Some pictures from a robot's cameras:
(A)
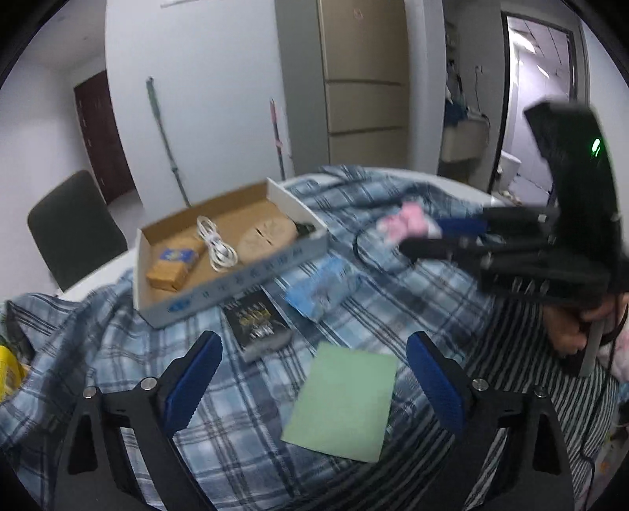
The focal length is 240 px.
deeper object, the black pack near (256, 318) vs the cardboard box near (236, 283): The cardboard box.
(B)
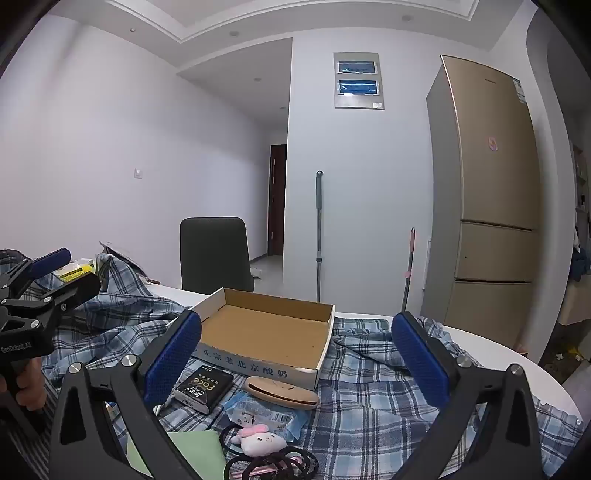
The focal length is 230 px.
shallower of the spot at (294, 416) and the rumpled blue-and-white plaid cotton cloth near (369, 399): The spot at (294, 416).
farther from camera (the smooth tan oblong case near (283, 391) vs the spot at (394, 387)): The spot at (394, 387).
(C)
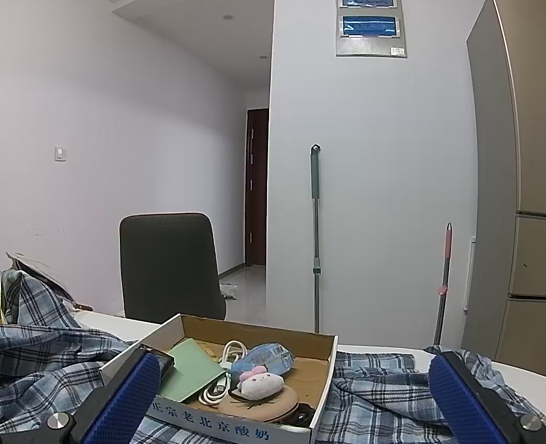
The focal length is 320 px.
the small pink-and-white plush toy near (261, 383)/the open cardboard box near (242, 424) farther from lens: The small pink-and-white plush toy.
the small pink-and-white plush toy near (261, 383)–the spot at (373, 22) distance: 158.0 cm.
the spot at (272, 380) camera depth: 28.7 cm.
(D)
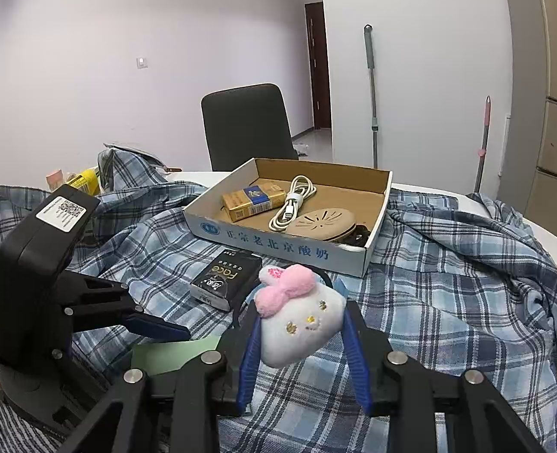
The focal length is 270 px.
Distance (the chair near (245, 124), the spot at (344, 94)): 57.5 cm.
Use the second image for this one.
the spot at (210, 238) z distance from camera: 108.4 cm.
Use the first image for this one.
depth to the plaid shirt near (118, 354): 18.1 cm.
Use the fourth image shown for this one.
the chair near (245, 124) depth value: 106.9 cm.
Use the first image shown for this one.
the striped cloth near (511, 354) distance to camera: 14.2 cm.
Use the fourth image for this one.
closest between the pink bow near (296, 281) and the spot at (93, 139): The pink bow near (296, 281).
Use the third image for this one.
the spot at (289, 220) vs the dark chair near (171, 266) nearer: The dark chair near (171, 266).
